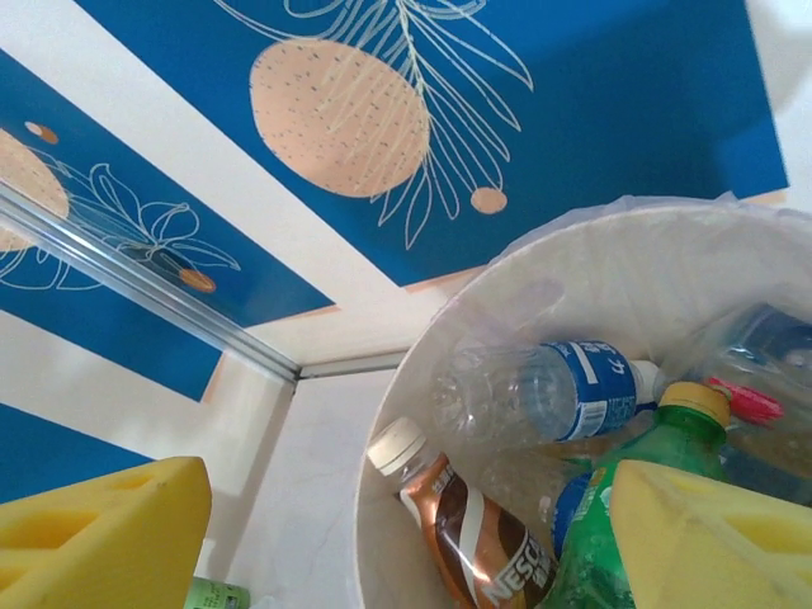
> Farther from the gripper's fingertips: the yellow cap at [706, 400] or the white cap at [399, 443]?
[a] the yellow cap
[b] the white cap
a
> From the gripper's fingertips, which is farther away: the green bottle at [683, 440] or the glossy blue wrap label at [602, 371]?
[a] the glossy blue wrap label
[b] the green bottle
a
